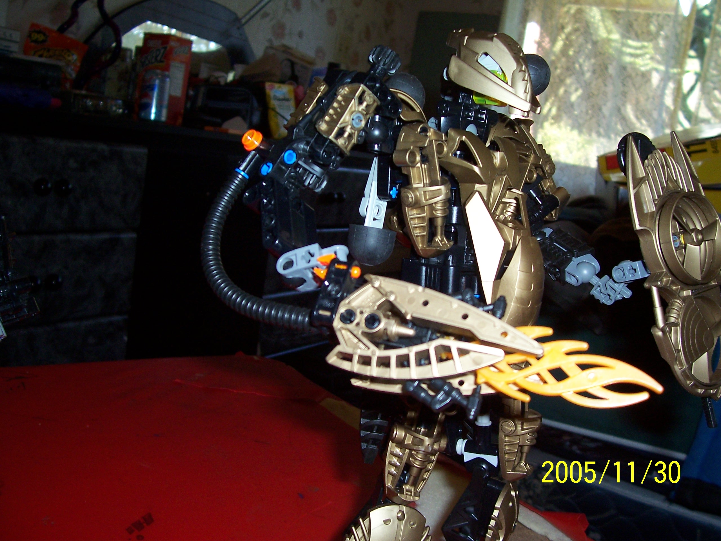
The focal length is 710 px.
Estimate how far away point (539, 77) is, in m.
0.38
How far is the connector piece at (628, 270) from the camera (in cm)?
33.0
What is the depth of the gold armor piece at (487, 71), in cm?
36.5
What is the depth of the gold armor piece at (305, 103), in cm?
32.8
